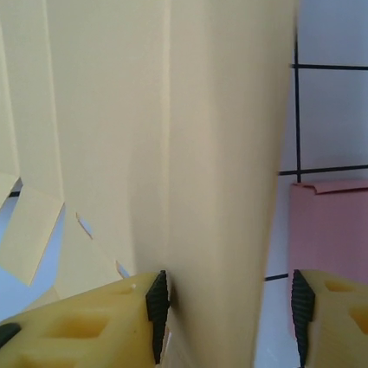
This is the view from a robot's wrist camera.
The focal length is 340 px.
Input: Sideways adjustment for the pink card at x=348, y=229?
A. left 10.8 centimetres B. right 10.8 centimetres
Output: B
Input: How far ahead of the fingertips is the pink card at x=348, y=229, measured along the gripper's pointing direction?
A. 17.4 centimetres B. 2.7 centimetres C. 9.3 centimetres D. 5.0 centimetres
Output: A
